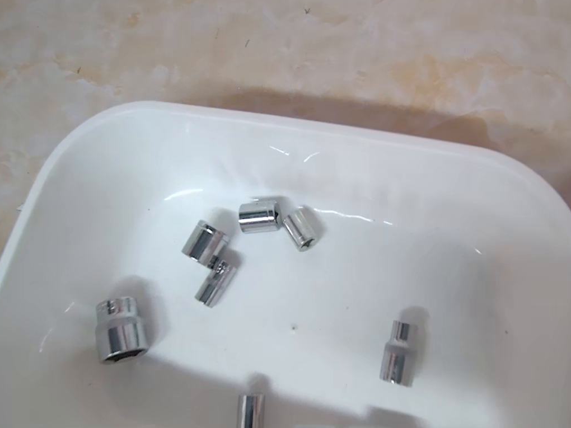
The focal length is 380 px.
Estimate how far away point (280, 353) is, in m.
0.21
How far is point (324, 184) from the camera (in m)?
0.21
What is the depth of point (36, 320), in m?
0.19
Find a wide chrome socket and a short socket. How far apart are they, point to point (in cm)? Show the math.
Wide chrome socket: pixel (119, 324), depth: about 20.4 cm
Short socket: pixel (257, 215), depth: about 21.7 cm
Difference across the image: about 9.2 cm
Depth difference = 21.7 - 20.4 = 1.3 cm
Straight-line distance = sqrt(difference across the image^2 + depth difference^2) = sqrt(9.2^2 + 1.3^2) = 9.3 cm
